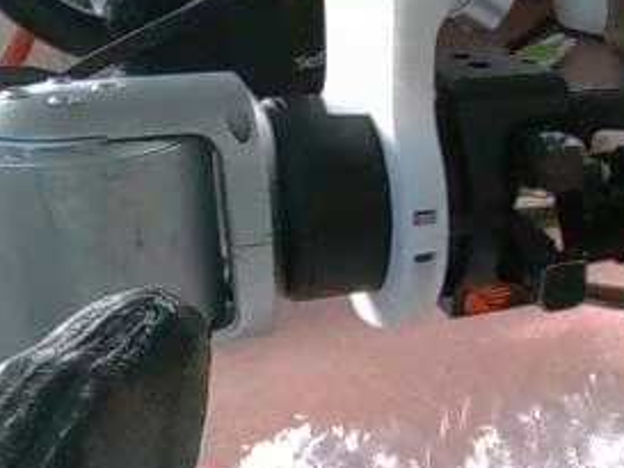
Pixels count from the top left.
what depth is the spot at pixel <552, 188> at
(in inches)
Answer:
Roughly 7.9 inches.
please estimate depth for the spot at pixel <76, 151>
(in inches)
Answer:
That's 7.2 inches.
what is distance of the spot at pixel <593, 202> to the camera
(in inches)
Answer:
Close to 8.1 inches.
